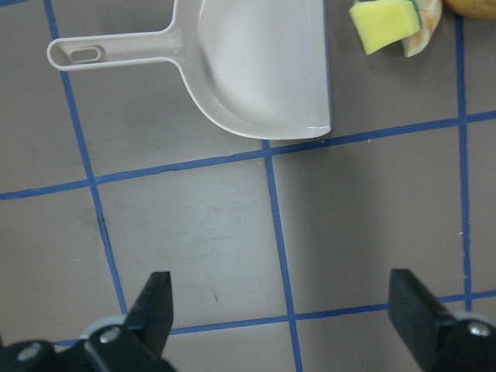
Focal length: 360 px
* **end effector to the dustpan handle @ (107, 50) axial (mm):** 260
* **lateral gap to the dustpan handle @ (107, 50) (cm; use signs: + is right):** -17.6
